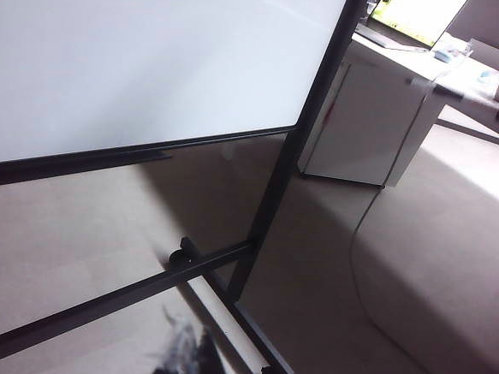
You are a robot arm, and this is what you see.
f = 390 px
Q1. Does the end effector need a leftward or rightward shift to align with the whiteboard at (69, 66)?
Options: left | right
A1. left

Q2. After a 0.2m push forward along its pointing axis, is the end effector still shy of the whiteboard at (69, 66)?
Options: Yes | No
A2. Yes

